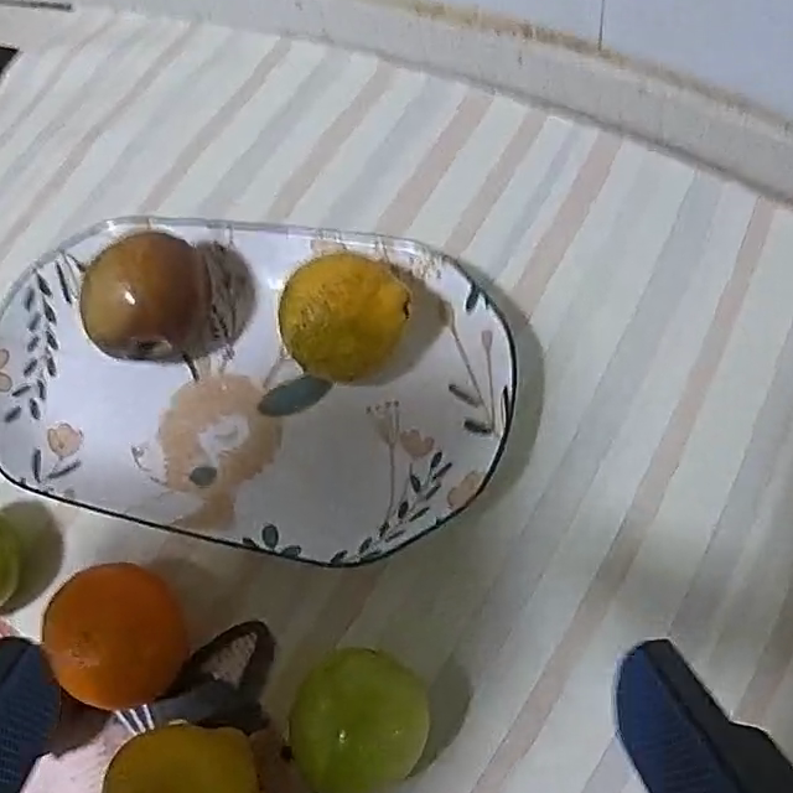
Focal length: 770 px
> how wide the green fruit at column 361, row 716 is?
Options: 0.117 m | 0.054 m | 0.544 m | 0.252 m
0.054 m
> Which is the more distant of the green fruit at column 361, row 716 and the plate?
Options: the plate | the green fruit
the plate
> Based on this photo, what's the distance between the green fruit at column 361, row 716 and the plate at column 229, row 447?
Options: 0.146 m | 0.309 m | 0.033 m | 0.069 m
0.146 m
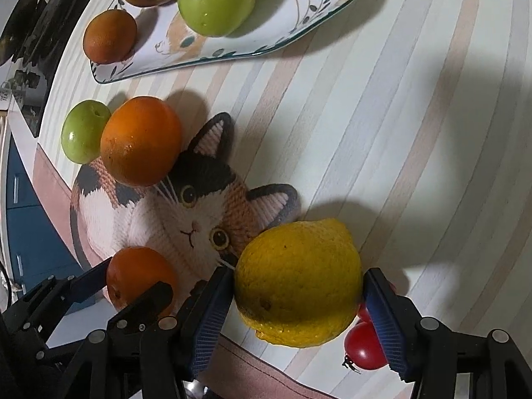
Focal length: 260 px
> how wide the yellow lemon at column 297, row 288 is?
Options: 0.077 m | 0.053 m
0.053 m
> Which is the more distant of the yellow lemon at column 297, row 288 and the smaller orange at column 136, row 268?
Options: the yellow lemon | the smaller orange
the smaller orange
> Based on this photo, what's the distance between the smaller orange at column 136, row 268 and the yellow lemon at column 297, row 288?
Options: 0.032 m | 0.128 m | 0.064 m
0.128 m
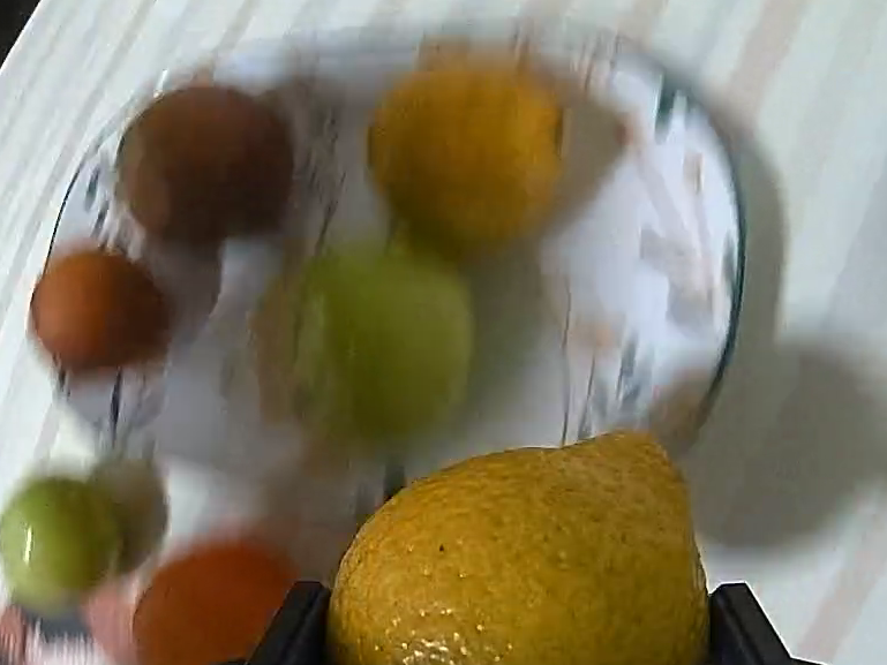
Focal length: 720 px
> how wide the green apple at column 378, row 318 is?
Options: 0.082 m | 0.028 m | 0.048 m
0.048 m
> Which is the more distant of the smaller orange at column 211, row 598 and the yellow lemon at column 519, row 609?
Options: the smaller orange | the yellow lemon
the smaller orange
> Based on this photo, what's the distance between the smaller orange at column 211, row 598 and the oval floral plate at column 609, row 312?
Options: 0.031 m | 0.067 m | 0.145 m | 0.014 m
0.145 m
